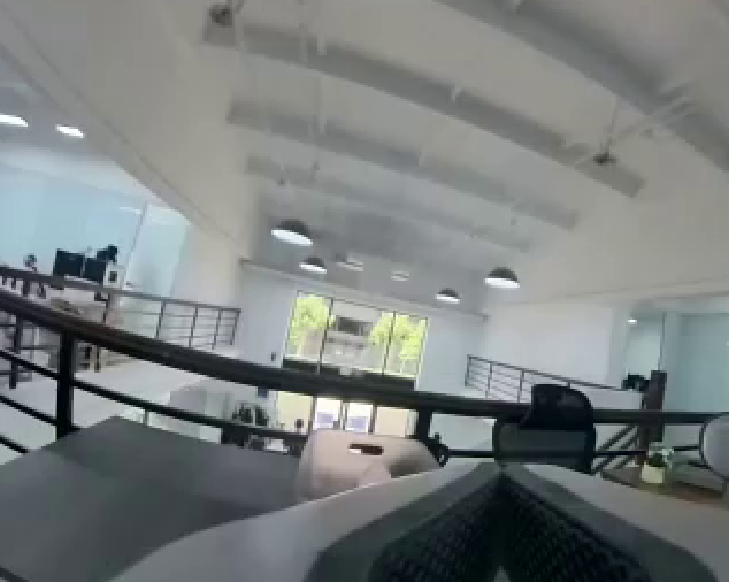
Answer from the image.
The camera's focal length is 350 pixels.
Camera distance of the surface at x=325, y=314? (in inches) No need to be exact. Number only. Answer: 273
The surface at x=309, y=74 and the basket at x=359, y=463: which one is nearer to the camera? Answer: basket at x=359, y=463
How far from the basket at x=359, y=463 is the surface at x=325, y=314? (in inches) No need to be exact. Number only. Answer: 244
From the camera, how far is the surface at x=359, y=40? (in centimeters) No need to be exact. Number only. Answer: 304
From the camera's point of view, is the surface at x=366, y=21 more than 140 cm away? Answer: yes
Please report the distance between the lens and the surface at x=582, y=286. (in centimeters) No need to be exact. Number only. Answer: 439
